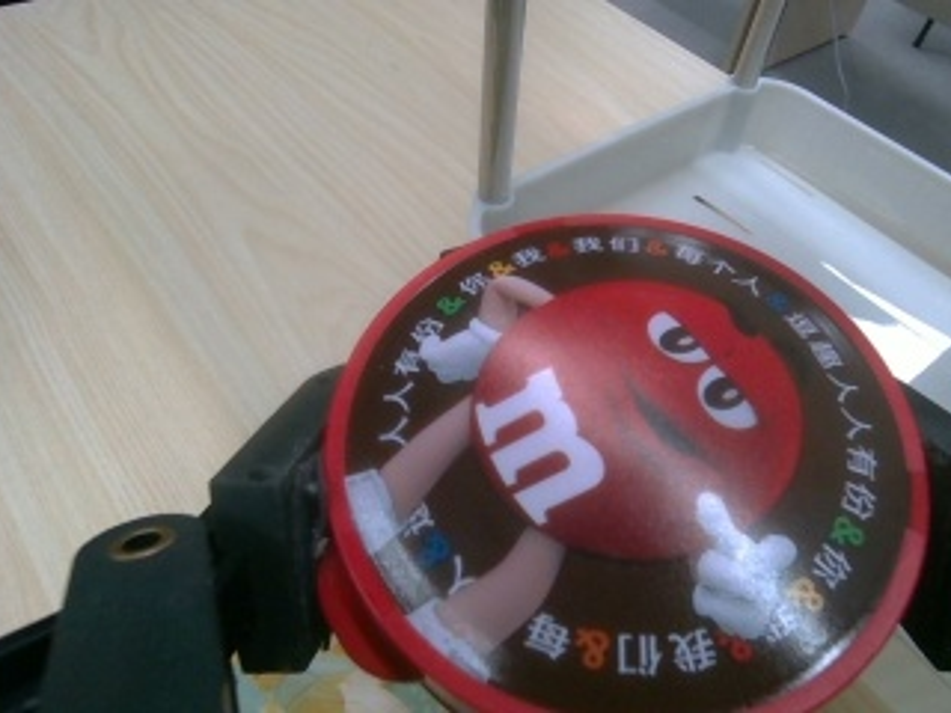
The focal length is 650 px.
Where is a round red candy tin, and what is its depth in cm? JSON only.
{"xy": [622, 453], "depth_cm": 7.3}
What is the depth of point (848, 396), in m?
0.078
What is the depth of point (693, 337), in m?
0.082
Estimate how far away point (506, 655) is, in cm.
6.1
